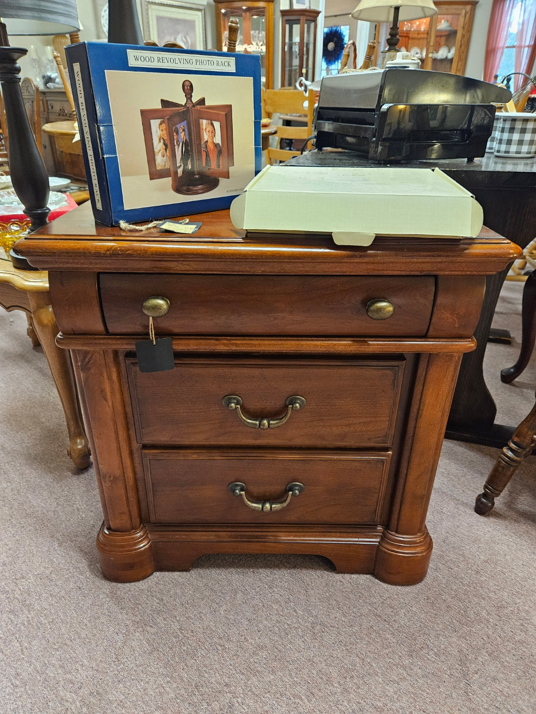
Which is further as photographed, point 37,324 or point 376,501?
point 37,324

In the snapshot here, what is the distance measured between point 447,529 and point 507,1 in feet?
23.2

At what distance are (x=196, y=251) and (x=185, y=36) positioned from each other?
5664mm

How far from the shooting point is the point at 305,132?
2.80 meters

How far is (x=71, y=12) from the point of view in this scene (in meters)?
0.97

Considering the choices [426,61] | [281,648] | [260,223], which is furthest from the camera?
[426,61]

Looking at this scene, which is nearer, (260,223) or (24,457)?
(260,223)

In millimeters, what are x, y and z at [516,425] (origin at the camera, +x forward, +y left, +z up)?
(1456, -777, -216)

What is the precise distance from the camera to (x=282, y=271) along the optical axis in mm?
654

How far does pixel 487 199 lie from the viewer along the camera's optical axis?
3.76 feet

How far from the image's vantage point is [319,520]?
92 centimetres

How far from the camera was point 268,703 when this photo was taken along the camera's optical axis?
764 mm

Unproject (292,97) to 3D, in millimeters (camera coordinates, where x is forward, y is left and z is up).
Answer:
(2688, -143, 1500)

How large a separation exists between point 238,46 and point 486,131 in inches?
206

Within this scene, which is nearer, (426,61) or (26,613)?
(26,613)

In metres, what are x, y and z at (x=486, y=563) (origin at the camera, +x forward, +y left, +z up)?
(1.02, -0.48, -0.45)

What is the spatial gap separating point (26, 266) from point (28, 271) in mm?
19

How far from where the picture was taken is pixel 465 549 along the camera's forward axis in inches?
41.4

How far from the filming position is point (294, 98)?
2.69m

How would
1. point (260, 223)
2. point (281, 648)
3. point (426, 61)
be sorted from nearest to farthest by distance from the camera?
1. point (260, 223)
2. point (281, 648)
3. point (426, 61)

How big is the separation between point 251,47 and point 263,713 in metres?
6.06

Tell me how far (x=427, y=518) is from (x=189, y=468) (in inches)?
24.8

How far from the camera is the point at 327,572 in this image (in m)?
0.99
